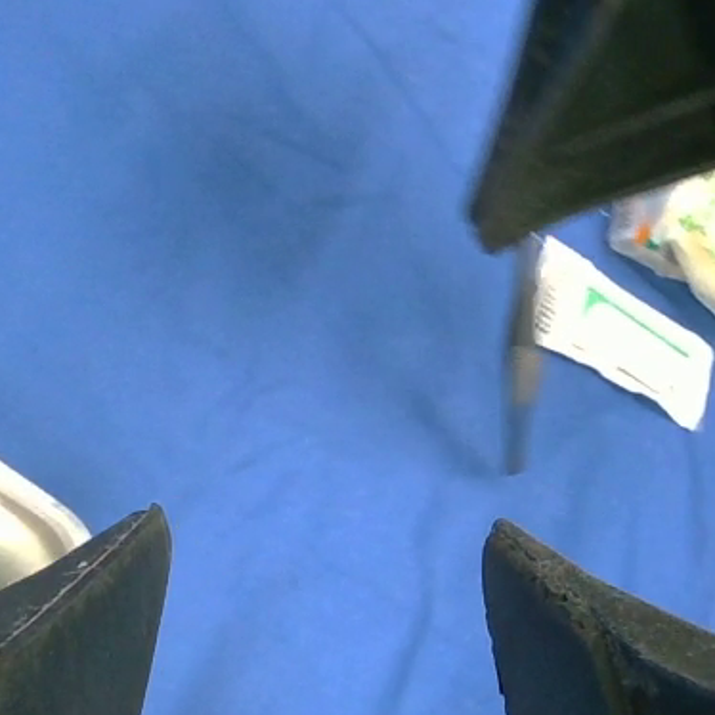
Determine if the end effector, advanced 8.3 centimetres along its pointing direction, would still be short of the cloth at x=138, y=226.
yes
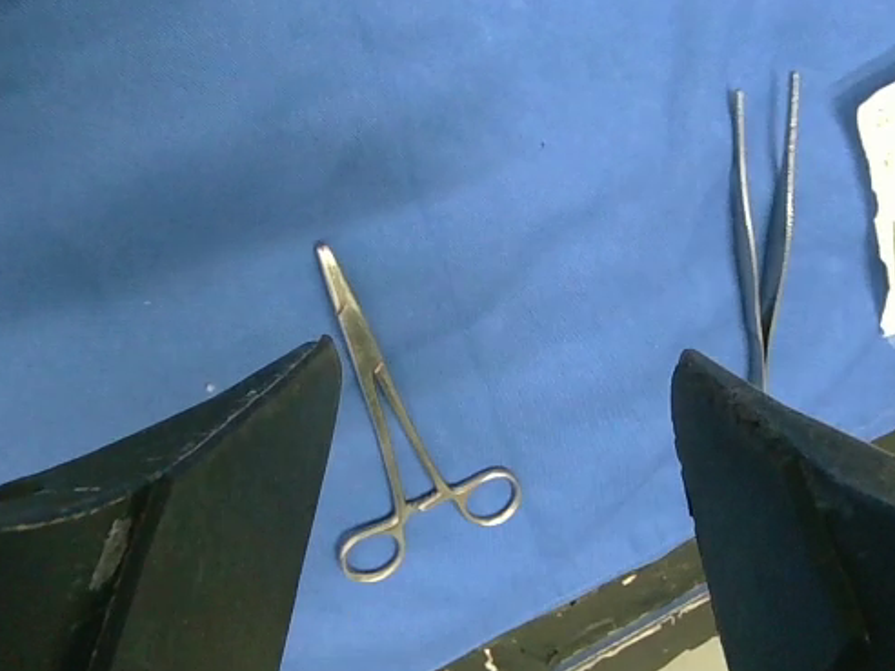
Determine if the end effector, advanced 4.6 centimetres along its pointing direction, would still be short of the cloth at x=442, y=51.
yes
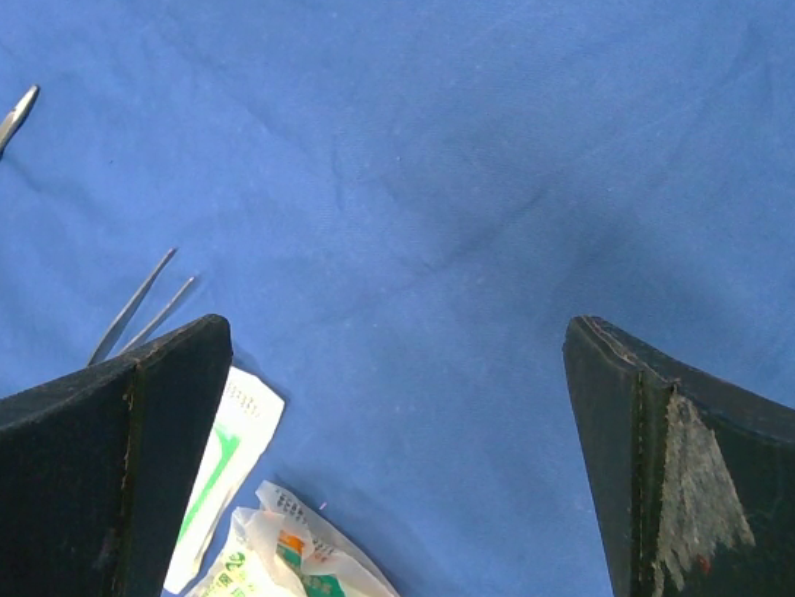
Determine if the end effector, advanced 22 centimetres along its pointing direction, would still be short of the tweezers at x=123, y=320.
no
